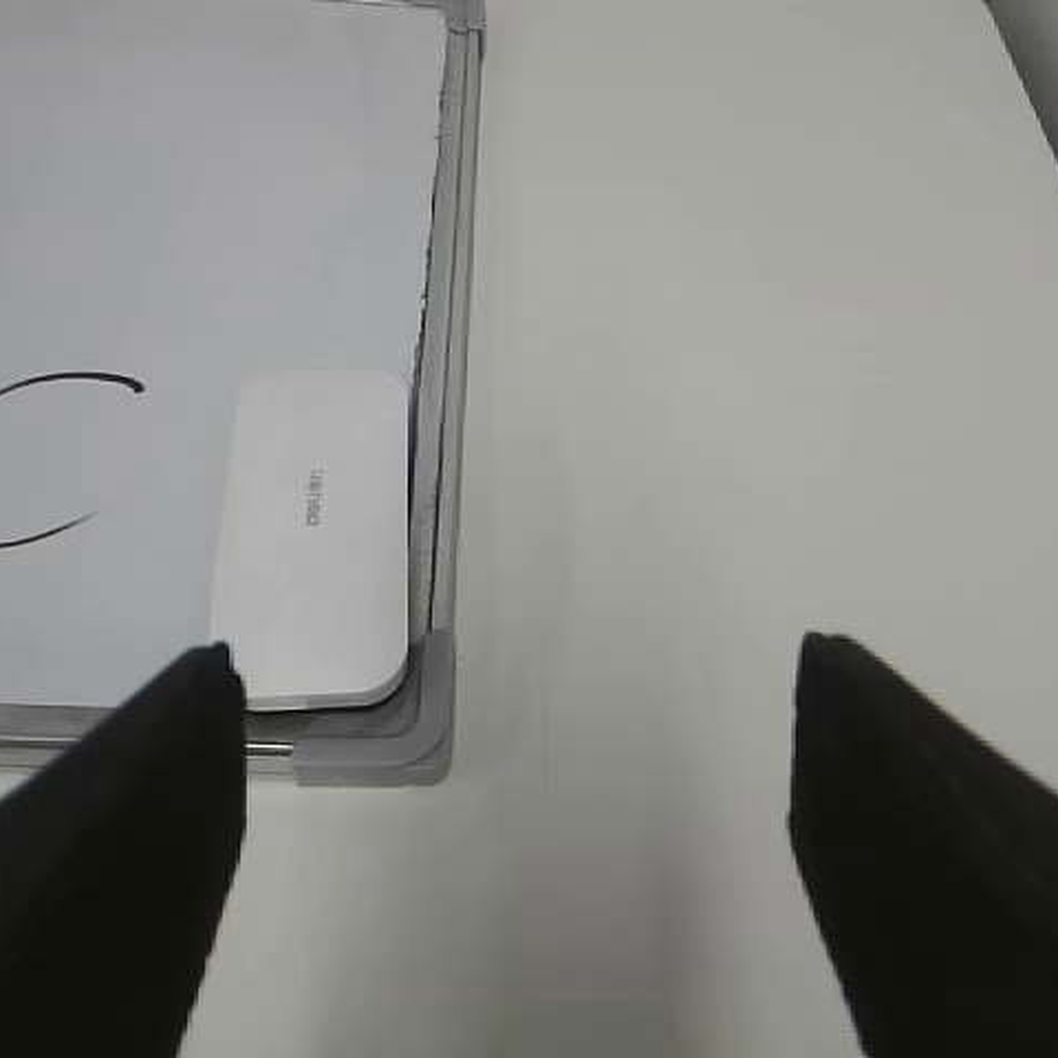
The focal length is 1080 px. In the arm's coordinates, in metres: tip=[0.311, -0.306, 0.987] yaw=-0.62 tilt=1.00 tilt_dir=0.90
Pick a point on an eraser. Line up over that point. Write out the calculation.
Eraser: pixel (314, 538)
Where the gripper would land: (441, 1008)
Offset right in the image ≈ -0.046 m
Offset up in the image ≈ 0.135 m
Image right, in the arm's axes = (cos(yaw), sin(yaw)) = (cos(-0.62), sin(-0.62)) = (0.814, -0.581)
Image up, in the arm's axes = (-sin(yaw), cos(yaw)) = (0.581, 0.814)
Move = offset right × image right + offset up × image up = -0.046 × (0.814, -0.581) + 0.135 × (0.581, 0.814) = (0.041, 0.137) m
Target = tip + move = (0.311, -0.306) + (0.041, 0.137) = (0.352, -0.169) m
Length of the move = √(0.041² + 0.137²) = 0.143 m
Lined up before the move (within 0.02 m)? 0.143 ≥ 0.02, so no
